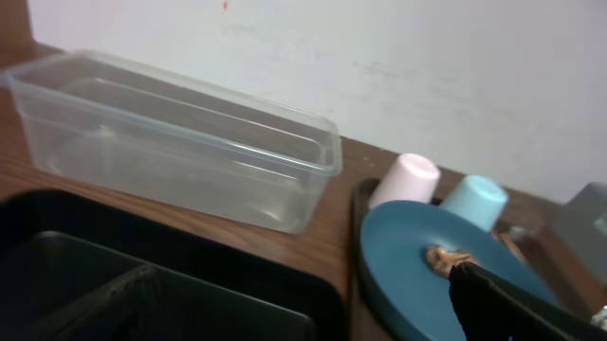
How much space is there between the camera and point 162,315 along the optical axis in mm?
231

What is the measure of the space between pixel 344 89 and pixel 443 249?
338 millimetres

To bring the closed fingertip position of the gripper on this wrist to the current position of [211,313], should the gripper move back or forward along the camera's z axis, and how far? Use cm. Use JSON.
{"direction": "forward", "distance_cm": 14.9}

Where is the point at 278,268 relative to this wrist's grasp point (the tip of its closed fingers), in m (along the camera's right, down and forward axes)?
(-0.021, 0.046, 0.158)

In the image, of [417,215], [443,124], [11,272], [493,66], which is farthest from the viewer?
[443,124]

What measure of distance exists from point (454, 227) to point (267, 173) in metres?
0.245

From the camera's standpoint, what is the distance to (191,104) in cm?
39.6

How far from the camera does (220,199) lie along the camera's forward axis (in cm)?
32.4

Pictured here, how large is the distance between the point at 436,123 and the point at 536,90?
177 millimetres

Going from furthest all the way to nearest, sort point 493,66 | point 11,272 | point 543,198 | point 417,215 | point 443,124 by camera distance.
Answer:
point 543,198 > point 443,124 > point 493,66 > point 417,215 > point 11,272

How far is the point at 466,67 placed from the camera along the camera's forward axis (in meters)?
0.541

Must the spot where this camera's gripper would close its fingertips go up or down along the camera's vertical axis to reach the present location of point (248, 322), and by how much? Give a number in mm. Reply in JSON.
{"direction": "down", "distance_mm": 88}

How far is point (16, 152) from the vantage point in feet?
1.083

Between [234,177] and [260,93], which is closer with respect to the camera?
[234,177]

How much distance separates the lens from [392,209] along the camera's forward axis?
36.9cm

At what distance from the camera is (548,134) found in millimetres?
589

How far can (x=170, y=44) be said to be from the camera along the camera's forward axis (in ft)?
1.843

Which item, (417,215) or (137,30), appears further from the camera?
(137,30)

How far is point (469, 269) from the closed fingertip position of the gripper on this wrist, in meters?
0.049

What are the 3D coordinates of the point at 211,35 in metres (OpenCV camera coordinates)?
(-0.169, -0.244, 0.549)

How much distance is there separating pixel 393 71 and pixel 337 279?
39.8cm

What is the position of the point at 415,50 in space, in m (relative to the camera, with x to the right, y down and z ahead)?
(0.192, -0.211, 0.534)

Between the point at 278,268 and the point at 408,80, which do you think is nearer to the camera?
the point at 278,268

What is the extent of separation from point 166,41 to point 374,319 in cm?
56.4

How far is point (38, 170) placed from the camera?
1.045 feet

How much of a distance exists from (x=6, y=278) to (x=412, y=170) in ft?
1.290

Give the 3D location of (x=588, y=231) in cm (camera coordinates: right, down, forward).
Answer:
(44.8, 9.6, 48.3)
